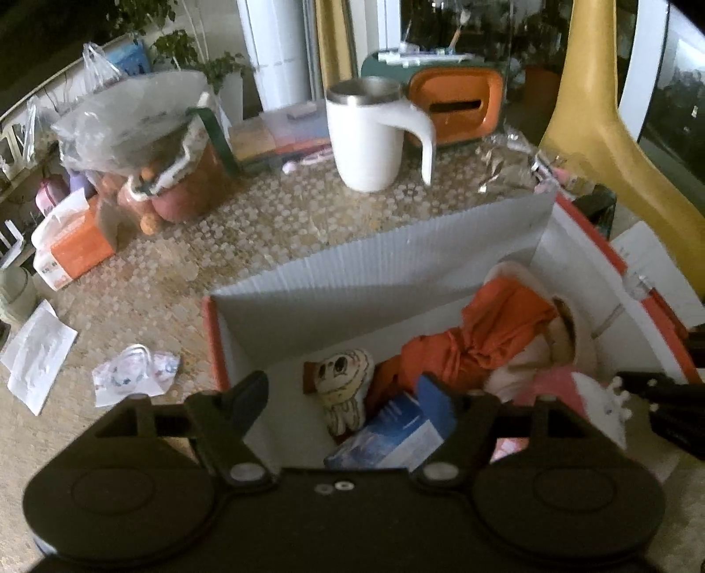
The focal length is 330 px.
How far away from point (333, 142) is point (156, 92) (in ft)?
0.756

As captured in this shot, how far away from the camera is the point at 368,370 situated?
0.208 m

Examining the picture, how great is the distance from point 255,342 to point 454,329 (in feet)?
0.460

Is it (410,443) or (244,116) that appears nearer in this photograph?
(410,443)

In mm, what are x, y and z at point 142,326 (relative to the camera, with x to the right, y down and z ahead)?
(-220, 28, 307)

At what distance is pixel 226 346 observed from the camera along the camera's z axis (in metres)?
0.183

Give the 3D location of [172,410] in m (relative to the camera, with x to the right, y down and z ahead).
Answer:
(-0.051, 0.032, 0.083)

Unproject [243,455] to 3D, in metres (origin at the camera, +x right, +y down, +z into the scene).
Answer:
(-0.022, 0.034, 0.064)

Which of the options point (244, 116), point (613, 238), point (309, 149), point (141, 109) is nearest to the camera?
point (141, 109)

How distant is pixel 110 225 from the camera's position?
15.16 inches

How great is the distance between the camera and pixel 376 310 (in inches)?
9.87

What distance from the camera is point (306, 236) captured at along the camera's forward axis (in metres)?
0.362

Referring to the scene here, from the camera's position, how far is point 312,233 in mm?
364

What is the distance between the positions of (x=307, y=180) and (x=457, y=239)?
0.278 metres

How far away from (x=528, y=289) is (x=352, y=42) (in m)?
1.567

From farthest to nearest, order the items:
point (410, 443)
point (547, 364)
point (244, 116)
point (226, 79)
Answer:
point (244, 116), point (226, 79), point (547, 364), point (410, 443)

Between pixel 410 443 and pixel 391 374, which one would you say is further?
pixel 391 374

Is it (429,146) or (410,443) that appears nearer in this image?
(410,443)

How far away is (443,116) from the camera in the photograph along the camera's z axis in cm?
39.8

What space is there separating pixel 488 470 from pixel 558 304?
0.699ft

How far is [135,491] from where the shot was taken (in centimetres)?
4.5

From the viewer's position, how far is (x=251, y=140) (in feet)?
1.459

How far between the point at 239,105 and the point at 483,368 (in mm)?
1691
